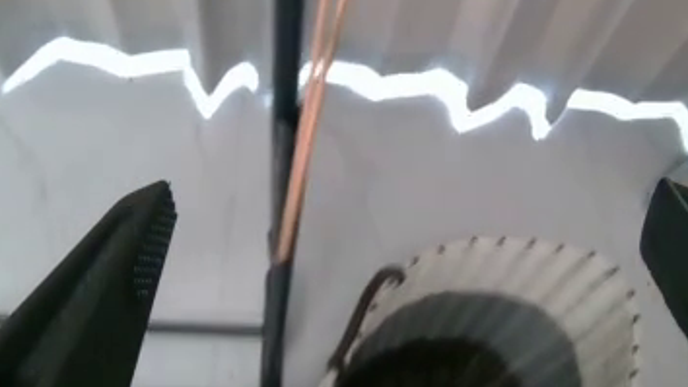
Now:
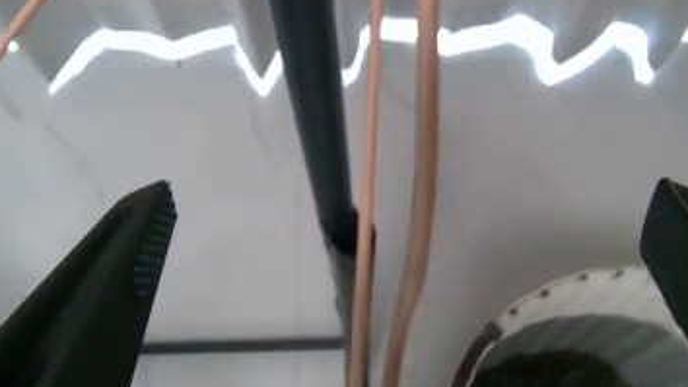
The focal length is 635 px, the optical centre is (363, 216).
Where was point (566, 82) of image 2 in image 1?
[475, 131]
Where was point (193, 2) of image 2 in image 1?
[154, 22]
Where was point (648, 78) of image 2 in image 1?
[542, 135]
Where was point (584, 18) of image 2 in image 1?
[491, 74]
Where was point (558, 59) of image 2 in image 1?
[471, 108]
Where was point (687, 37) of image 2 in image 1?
[575, 101]
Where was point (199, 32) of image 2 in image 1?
[155, 50]
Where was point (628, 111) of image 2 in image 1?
[525, 158]
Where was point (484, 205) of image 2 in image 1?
[398, 224]
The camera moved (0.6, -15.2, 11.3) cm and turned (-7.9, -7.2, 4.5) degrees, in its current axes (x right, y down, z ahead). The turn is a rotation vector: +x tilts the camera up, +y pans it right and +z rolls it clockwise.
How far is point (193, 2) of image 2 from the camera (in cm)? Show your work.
In image 1: (154, 22)
Lens distortion: small
With the camera's turn undone = (154, 22) rotated by (7.9, 7.2, -4.5) degrees = (213, -55)
Parallax in y = -55 - 2 = -57 px
Pixels from centre = -55 - 216 = -271 px
Depth = (focal length * move down - pixels from centre * move ahead) / parallax = (635 * (-15.2) - (-271) * 11.3) / (-57) = (-9652 - (-3062.3)) / (-57) = -6589.7 / (-57) = 115.6 cm
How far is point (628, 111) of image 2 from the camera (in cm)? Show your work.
In image 1: (525, 158)
Lens distortion: small
With the camera's turn undone = (525, 158) rotated by (7.9, 7.2, -4.5) degrees = (609, 47)
Parallax in y = 47 - 111 = -64 px
Pixels from centre = 47 - 216 = -169 px
Depth = (focal length * move down - pixels from centre * move ahead) / parallax = (635 * (-15.2) - (-169) * 11.3) / (-64) = (-9652 - (-1909.7)) / (-64) = -7742.3 / (-64) = 121.0 cm
